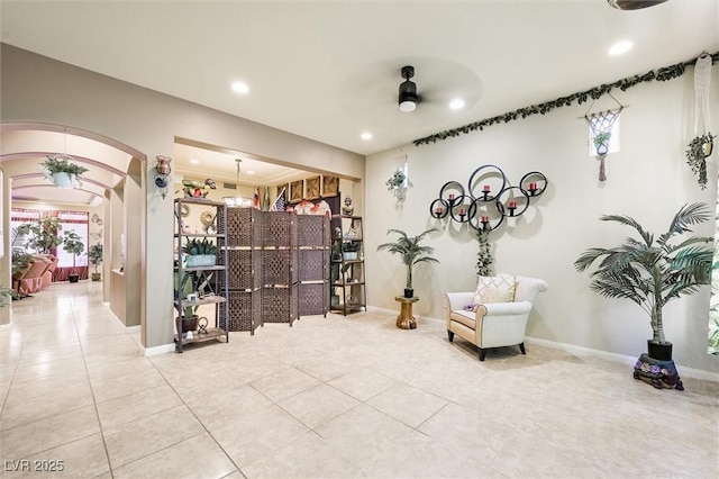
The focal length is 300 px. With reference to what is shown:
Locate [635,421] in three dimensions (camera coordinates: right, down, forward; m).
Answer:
(2.09, 1.38, 2.28)

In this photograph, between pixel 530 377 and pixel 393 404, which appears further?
pixel 530 377

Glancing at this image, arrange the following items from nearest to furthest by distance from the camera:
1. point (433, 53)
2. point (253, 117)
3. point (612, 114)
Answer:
point (433, 53)
point (612, 114)
point (253, 117)

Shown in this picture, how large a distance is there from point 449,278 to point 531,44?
10.8 feet

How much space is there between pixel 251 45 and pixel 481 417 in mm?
3822

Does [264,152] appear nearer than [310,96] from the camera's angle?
No

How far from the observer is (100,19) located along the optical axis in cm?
253

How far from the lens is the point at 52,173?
325cm

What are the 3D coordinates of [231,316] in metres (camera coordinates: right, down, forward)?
(-1.97, 1.19, 4.63)

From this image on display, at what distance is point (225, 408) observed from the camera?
7.97 ft

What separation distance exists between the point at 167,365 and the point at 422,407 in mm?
2776

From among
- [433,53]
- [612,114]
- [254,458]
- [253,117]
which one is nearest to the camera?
[254,458]

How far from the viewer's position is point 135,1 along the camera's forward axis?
2.35 metres

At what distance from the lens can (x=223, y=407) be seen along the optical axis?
2443mm

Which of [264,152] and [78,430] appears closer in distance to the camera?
[78,430]

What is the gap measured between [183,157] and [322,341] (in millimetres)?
5097

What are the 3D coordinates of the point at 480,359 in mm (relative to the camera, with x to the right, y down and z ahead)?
(1388, 1376, 3445)

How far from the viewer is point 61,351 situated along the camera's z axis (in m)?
3.76

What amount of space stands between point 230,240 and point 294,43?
9.68ft

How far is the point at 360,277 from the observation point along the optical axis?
6.27m

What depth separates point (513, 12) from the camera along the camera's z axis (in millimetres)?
2459

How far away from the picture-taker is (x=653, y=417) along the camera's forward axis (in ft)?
7.61

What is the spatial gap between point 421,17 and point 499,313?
3.03 m
